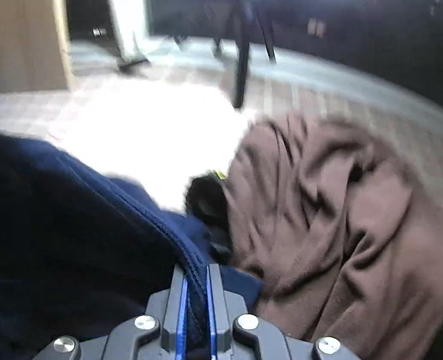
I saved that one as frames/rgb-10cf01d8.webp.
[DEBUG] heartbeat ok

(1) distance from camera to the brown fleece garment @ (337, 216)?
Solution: 205 mm
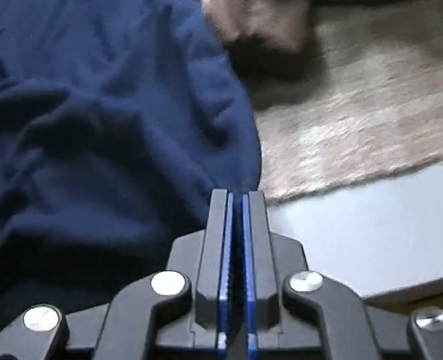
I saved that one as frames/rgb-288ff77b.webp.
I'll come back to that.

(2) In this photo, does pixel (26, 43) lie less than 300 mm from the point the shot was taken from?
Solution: Nope
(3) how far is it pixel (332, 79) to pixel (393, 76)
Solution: 42 mm
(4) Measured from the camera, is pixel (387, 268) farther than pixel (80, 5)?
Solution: Nope
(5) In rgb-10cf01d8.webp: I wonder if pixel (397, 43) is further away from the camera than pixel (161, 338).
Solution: Yep
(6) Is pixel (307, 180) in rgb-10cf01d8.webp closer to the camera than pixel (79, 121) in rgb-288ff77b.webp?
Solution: Yep
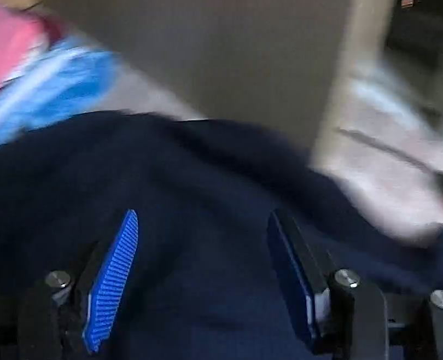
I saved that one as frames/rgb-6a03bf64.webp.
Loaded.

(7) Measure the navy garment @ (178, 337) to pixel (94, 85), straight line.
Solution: 232 mm
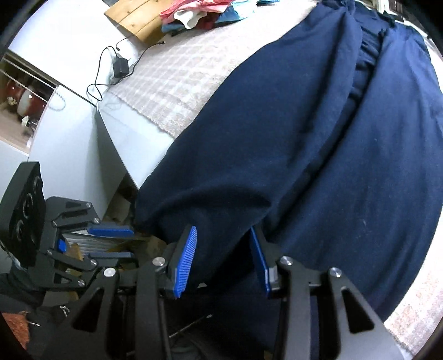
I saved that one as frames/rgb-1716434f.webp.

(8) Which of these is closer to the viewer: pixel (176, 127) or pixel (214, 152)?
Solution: Pixel (214, 152)
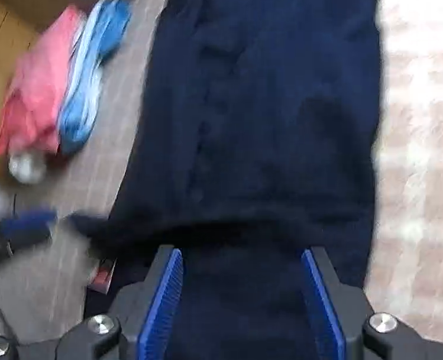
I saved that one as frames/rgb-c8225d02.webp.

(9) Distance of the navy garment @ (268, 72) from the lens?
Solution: 253 mm
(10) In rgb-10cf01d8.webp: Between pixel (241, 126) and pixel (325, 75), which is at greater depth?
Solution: Pixel (325, 75)
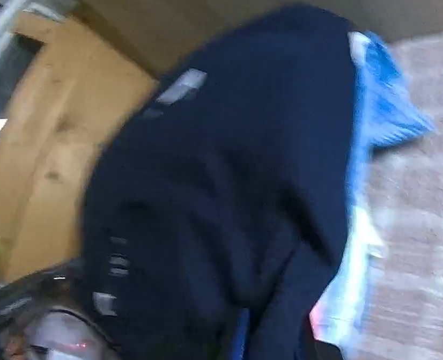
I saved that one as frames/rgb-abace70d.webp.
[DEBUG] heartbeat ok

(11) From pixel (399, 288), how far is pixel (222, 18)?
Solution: 310 mm
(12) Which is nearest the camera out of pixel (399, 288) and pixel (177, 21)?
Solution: Pixel (399, 288)
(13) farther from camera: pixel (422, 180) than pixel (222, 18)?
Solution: Nope
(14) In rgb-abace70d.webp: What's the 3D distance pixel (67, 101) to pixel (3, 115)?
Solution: 106 mm
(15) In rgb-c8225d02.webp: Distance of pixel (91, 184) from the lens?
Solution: 436 mm
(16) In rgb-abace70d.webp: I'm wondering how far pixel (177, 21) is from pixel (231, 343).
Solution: 375 mm
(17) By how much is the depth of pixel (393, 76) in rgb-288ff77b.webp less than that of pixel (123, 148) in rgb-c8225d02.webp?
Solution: 158 mm
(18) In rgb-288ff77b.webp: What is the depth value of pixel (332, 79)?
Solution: 266 mm
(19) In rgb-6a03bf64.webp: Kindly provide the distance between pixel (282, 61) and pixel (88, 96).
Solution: 199 mm
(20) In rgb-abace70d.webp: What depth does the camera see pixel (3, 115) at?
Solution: 415 mm
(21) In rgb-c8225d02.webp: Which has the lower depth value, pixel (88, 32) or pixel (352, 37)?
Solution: Pixel (352, 37)
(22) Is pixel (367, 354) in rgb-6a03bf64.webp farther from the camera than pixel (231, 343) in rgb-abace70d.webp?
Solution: Nope
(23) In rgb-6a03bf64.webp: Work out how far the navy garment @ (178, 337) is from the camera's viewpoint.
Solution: 171 mm
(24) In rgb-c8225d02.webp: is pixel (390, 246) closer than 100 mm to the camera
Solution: Nope
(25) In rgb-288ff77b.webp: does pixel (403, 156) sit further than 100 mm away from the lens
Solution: Yep
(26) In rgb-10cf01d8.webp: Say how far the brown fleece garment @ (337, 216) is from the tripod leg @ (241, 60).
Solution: 278 mm
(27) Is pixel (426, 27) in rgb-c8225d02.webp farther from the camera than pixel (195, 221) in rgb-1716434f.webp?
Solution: Yep
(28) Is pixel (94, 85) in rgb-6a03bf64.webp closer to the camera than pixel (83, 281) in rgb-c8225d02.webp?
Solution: Yep
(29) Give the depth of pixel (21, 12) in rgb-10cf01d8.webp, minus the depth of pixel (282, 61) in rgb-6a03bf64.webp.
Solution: 138 mm
